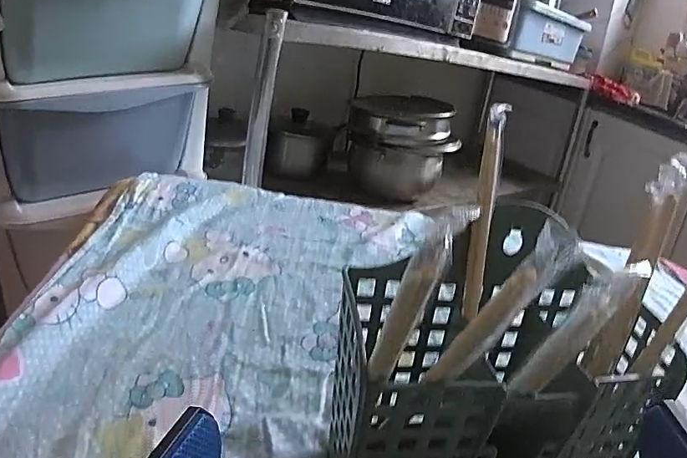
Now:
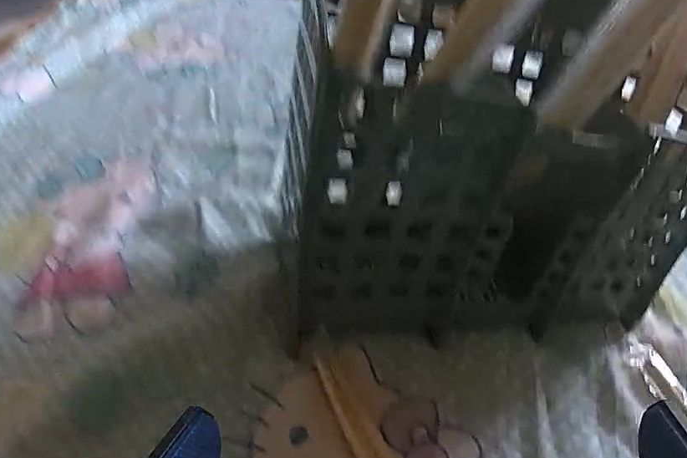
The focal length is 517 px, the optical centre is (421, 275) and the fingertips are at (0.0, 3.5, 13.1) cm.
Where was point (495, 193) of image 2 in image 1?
[481, 438]
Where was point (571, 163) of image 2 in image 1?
[537, 411]
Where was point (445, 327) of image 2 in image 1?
out of view
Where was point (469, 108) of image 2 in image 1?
[460, 391]
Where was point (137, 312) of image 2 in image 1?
out of view
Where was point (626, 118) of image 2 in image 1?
[580, 372]
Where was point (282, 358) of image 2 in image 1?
out of view
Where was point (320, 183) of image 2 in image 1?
[361, 441]
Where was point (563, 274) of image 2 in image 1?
out of view
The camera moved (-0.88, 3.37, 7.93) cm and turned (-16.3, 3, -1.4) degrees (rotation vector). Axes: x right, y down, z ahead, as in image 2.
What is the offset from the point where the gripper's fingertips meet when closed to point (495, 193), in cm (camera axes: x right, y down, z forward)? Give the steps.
In image 1: (481, 438)
Lens distortion: too large to triangulate
Depth ≈ 15.7 cm
Right of the camera = (x − centre x) × depth / focal length = (495 − 421) × 15.7 / 517 = 2.2 cm
Down from the camera = (y − centre y) × depth / focal length = (193 − 275) × 15.7 / 517 = -2.5 cm
From the fingertips = (right, down, depth) − fingertips = (2.2, -2.5, 15.7) − (0.0, 3.5, 13.1) = (2.2, -6.0, 2.6) cm
Is that point where the fingertips would close? no
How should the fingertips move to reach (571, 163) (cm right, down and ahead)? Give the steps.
In image 1: (537, 411)
Lens distortion: too large to triangulate
Depth ≈ 15.9 cm
Right of the camera ≈ 4.8 cm
Down from the camera ≈ -3.6 cm
From the fingertips = (right, down, depth) − fingertips = (4.8, -3.6, 15.9) − (0.0, 3.5, 13.1) = (4.8, -7.1, 2.8) cm
Is that point where the fingertips would close? no
